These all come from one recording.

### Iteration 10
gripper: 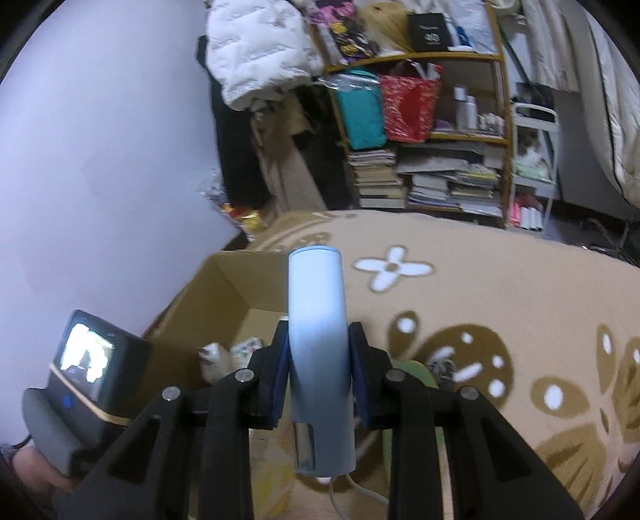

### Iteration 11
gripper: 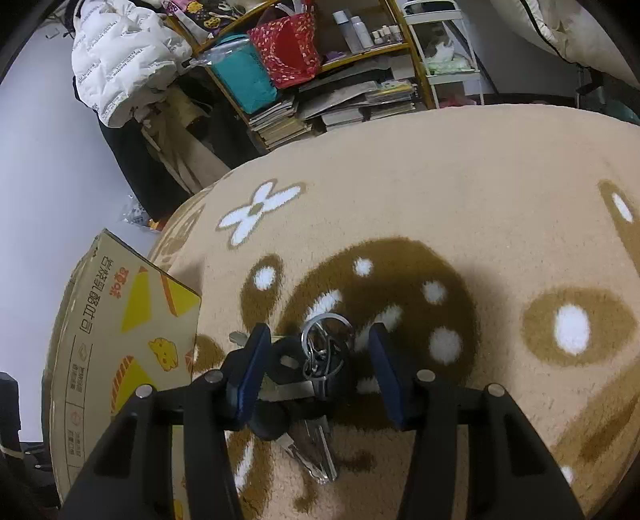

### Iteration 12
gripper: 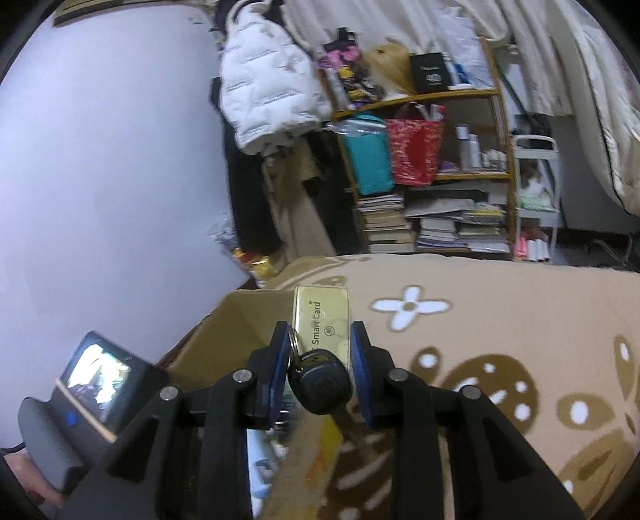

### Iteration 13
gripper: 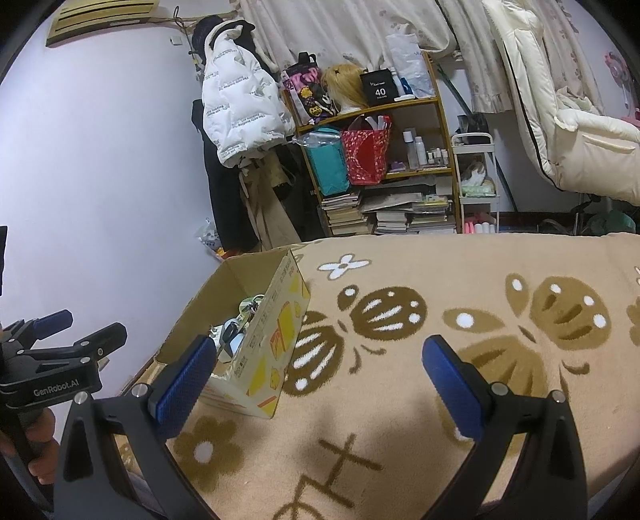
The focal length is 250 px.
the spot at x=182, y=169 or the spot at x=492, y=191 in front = the spot at x=492, y=191
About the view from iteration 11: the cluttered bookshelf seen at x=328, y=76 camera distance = 67.1 centimetres
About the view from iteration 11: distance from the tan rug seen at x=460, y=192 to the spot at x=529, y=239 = 5.8 centimetres
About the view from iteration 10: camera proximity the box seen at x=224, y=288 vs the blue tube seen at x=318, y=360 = the blue tube
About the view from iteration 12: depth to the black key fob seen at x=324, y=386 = 9.8 centimetres
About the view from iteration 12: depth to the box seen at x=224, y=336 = 25.0 centimetres
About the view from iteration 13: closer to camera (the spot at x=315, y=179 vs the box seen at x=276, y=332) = the box seen at x=276, y=332
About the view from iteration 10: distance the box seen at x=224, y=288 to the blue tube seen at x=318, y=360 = 22.2 centimetres
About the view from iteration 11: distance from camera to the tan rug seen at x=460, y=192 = 14.3 centimetres
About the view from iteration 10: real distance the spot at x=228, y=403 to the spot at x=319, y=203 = 104.3 centimetres
